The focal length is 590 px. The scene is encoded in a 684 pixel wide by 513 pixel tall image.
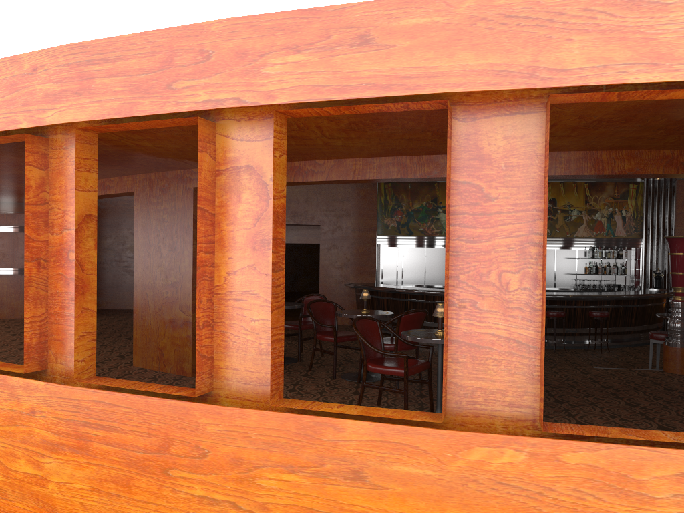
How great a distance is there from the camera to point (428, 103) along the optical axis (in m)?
2.68

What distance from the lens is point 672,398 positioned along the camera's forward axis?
18.9 ft

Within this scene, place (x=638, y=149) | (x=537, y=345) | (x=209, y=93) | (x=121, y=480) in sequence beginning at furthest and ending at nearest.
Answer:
(x=638, y=149) > (x=121, y=480) > (x=209, y=93) > (x=537, y=345)

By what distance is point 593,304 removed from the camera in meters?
11.5

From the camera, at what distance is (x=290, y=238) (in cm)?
1513

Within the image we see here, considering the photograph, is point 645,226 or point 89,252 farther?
point 645,226

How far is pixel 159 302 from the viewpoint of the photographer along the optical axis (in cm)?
669

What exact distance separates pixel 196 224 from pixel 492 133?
434 cm

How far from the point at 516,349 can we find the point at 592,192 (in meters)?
12.7

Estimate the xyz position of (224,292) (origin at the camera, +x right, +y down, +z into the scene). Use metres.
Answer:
(-0.63, 0.15, 3.16)

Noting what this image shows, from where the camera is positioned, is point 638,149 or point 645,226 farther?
point 645,226

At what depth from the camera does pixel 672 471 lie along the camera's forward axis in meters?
2.37

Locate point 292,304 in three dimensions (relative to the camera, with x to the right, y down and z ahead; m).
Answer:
(-0.61, 0.50, 7.31)

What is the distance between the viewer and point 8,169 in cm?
663

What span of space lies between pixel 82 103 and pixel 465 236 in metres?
2.19

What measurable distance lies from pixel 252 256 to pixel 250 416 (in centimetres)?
81

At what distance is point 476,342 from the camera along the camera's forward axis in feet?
9.04

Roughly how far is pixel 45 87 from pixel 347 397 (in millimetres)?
3641

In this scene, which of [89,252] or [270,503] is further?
[89,252]

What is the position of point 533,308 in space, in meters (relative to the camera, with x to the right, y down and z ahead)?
(0.87, 0.20, 2.69)

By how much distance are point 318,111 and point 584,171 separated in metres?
2.98

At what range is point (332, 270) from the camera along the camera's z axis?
14.6 metres

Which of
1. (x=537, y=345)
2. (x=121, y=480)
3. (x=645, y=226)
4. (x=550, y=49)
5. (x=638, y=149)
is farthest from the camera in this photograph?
(x=645, y=226)
